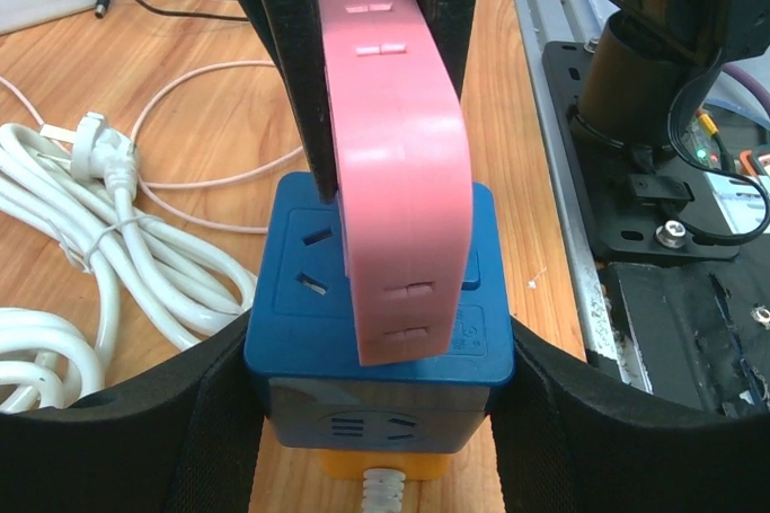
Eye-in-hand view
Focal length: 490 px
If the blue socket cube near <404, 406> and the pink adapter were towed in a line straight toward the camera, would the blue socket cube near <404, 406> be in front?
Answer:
No.
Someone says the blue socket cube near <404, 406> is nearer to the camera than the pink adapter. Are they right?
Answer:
No.
